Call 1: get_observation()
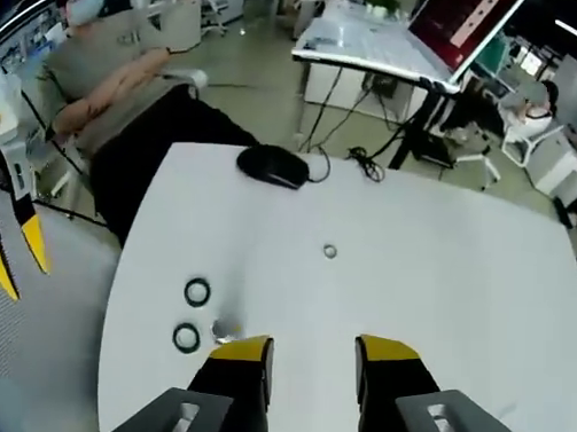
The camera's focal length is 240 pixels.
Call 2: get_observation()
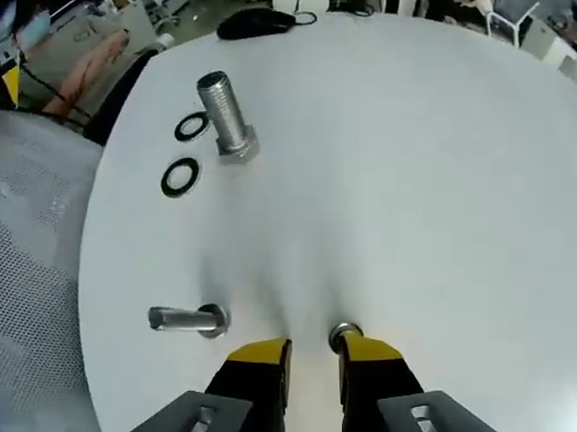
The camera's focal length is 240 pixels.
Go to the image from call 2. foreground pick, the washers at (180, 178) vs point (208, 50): The washers at (180, 178)
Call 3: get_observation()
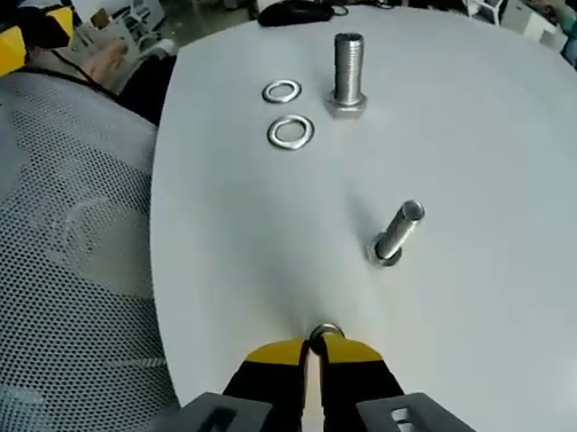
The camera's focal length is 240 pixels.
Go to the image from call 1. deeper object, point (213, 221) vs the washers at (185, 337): Point (213, 221)
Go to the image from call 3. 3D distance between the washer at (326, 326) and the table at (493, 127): 9.1 inches
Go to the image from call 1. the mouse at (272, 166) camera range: 13.5 inches
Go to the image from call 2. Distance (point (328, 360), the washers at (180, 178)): 6.4 inches
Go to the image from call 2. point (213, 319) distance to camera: 4.4 inches
